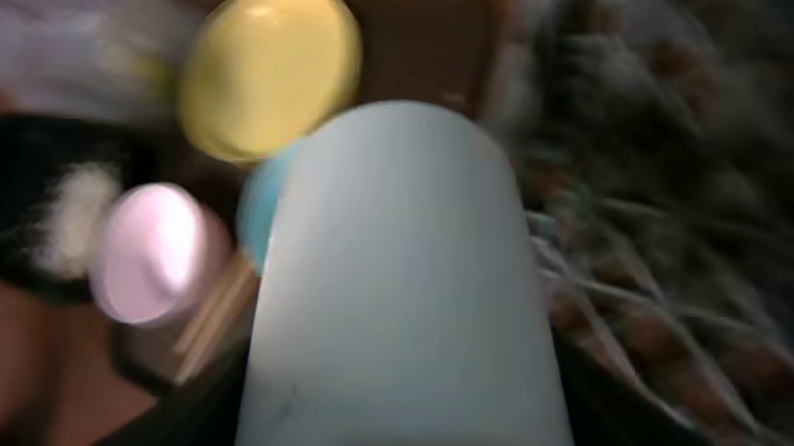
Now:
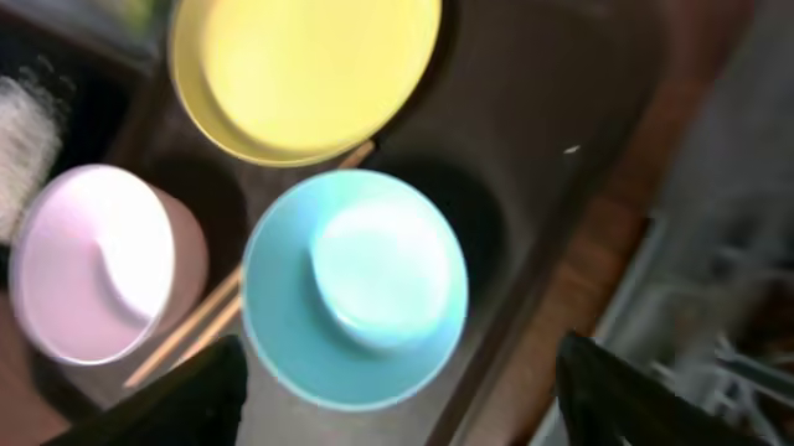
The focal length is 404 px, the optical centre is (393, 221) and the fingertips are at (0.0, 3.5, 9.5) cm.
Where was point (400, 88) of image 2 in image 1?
[333, 79]
